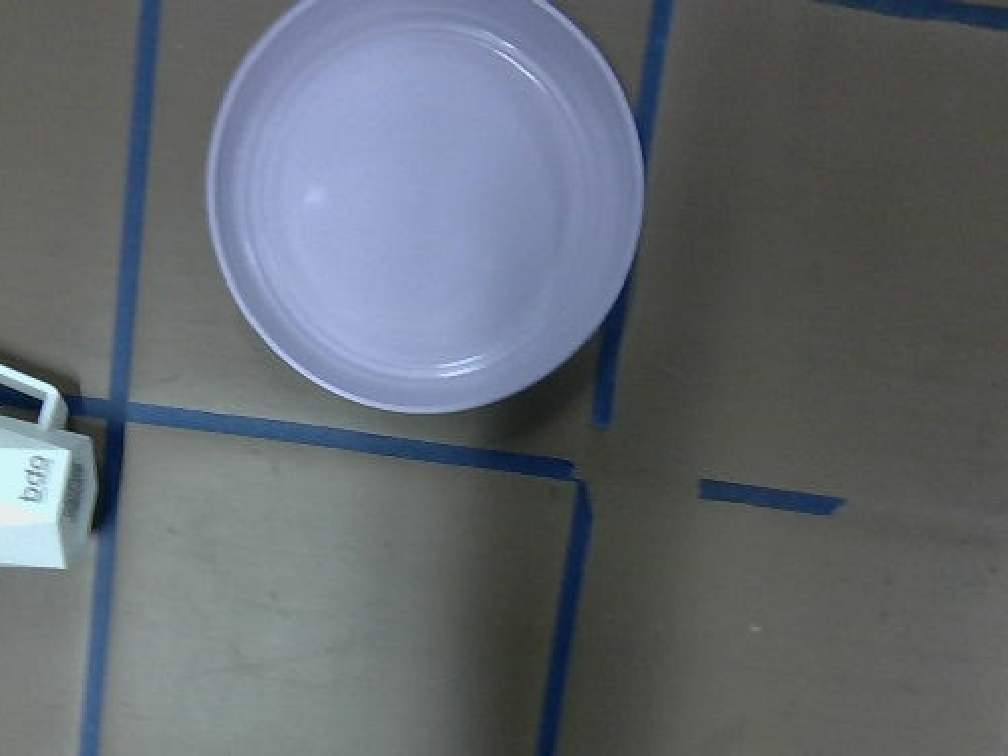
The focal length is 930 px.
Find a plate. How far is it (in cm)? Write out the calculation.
Location: (425, 185)
Edge pixels: (208, 206), (640, 206)
Size in the image = 640 − 208 = 432 px
Physical size ≈ 19.8 cm
Distance = focal length × physical size ÷ size in the image = 930 × 19.8 ÷ 432 = 42.6 cm
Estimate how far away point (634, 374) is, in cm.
46.2
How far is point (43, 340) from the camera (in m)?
0.464
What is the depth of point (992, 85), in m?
0.439
